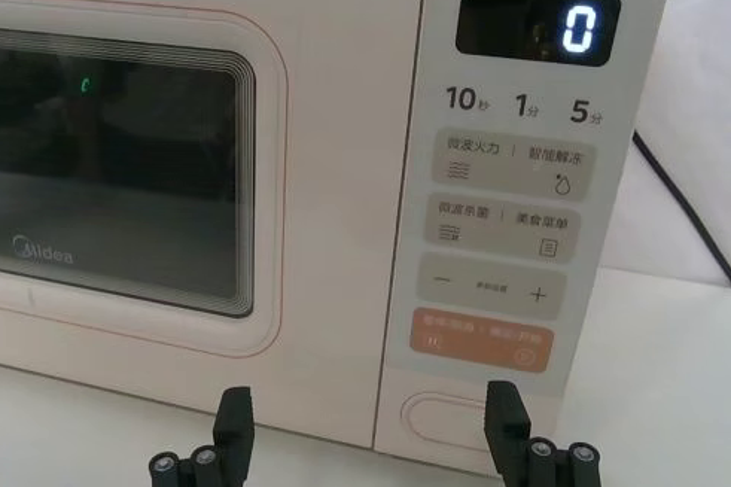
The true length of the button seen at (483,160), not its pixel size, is fifty-eight millimetres.
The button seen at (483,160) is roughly twenty-one millimetres across.
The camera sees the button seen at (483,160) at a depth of two hundred twenty-one millimetres.
